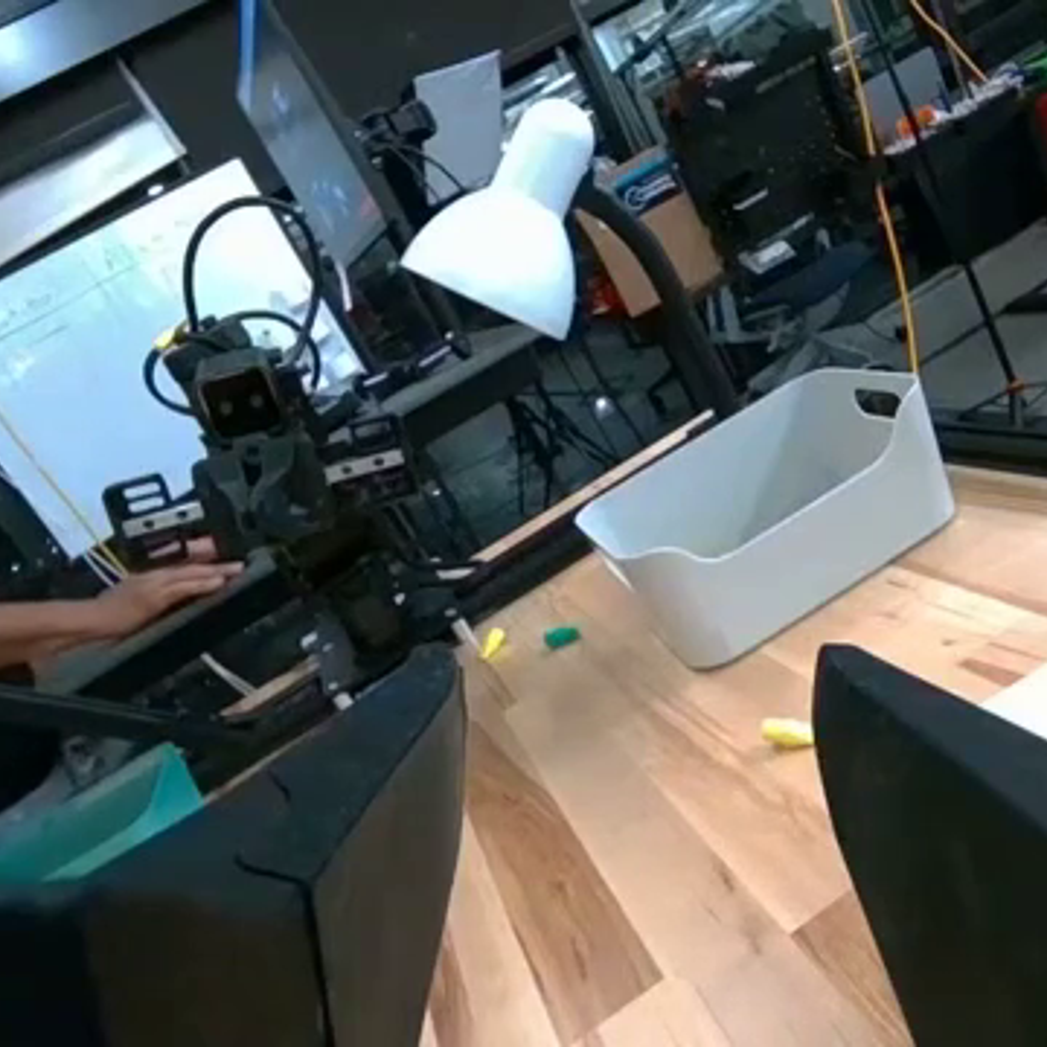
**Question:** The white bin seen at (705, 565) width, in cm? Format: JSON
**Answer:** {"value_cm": 18.3}

